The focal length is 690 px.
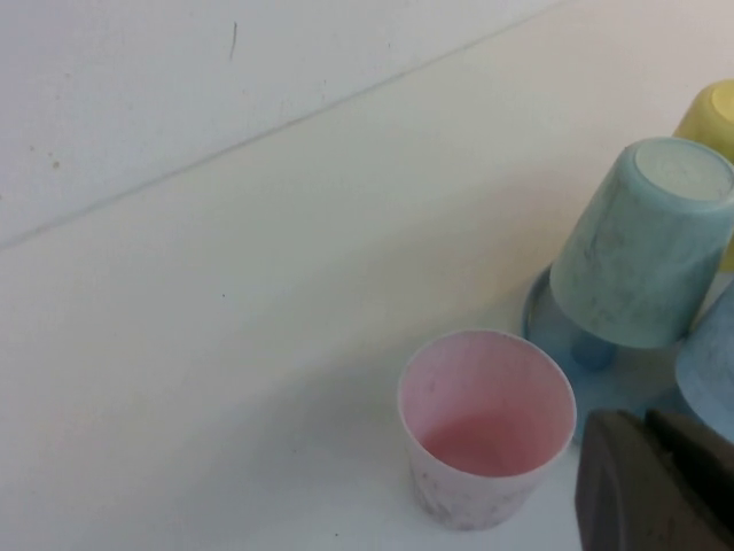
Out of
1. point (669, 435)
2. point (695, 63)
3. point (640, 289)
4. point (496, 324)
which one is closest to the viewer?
point (669, 435)

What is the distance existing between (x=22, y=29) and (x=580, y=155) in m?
0.425

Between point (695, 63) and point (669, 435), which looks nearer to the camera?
point (669, 435)

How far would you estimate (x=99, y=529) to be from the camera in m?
0.380

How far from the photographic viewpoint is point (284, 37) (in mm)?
550

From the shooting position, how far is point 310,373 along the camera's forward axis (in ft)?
1.457

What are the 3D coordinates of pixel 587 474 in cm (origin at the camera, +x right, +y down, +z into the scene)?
(3.5, 3.0, 10.9)

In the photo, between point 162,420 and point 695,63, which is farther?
point 695,63

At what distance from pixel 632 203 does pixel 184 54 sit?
1.124 feet

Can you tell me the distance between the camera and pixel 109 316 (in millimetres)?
479

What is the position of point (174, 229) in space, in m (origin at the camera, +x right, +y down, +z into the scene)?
(-0.144, -0.043, 0.534)

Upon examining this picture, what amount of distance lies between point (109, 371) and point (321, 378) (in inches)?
5.39

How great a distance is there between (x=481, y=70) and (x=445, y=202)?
0.197 meters

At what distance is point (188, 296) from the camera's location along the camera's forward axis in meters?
0.489

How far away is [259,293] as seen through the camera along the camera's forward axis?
490 millimetres

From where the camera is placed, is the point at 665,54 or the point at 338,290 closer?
the point at 338,290

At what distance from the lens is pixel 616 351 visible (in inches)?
17.35

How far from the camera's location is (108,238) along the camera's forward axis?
528mm

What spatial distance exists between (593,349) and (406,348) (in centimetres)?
11.6

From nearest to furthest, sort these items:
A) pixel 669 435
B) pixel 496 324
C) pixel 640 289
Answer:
pixel 669 435, pixel 640 289, pixel 496 324

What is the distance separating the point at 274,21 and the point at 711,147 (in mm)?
331

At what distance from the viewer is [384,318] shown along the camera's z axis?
0.473 m

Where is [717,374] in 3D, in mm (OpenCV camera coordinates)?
(157, 40, 309)
